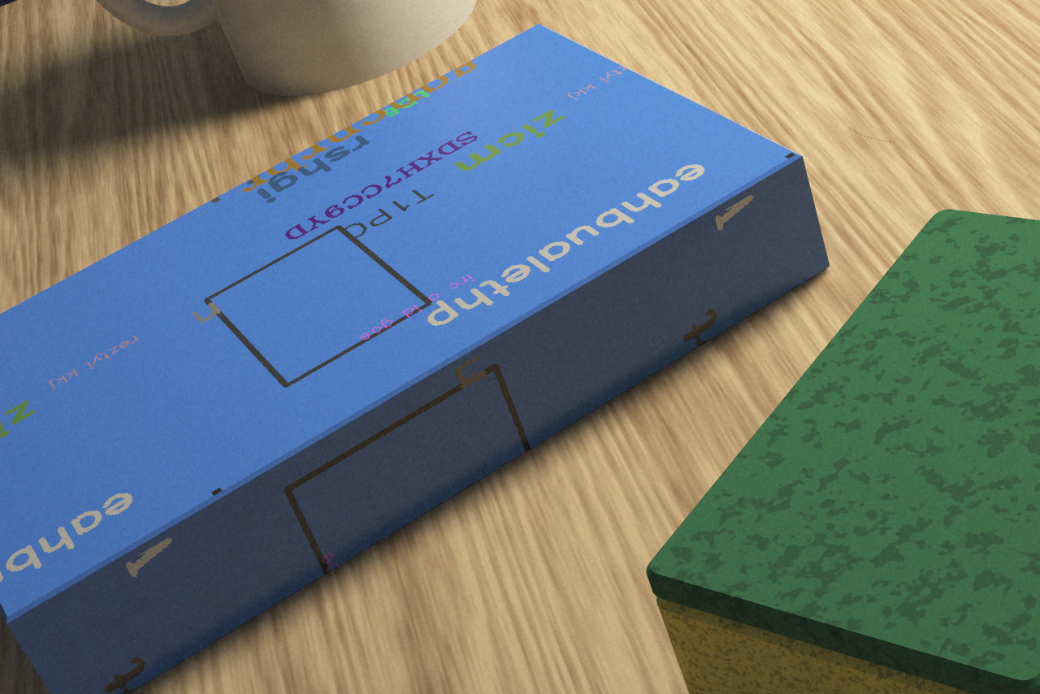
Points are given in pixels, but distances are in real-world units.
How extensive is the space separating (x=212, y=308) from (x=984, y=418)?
0.639 feet

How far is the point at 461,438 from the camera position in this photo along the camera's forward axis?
15.68 inches

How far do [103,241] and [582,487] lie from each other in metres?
0.223

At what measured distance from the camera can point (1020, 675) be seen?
27.1 cm

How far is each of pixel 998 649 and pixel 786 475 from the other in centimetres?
5.7

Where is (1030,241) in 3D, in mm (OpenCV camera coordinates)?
(99, -20, 356)

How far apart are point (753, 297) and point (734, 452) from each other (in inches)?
1.94

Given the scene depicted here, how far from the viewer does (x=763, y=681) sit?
31.1 cm

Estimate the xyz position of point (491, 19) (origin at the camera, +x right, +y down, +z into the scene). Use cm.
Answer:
(-0.9, -10.7, 60.1)

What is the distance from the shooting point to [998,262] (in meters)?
0.354

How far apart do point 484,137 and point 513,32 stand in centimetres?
13.2

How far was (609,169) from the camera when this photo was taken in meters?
0.433

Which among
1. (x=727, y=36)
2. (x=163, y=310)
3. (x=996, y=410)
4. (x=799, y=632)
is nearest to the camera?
(x=799, y=632)

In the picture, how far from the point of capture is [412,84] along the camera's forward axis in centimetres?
57.9

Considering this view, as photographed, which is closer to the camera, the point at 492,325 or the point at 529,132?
the point at 492,325

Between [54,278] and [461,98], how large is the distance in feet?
0.472

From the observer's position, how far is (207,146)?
23.16 inches

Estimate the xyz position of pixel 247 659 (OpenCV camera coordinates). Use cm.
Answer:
(-5.6, 6.5, 38.1)

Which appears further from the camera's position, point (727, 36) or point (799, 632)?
point (727, 36)

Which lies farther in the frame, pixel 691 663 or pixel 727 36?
pixel 727 36

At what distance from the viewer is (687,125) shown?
0.439 meters

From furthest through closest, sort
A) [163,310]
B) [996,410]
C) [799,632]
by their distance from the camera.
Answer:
[163,310] → [996,410] → [799,632]

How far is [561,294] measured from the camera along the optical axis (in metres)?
0.397
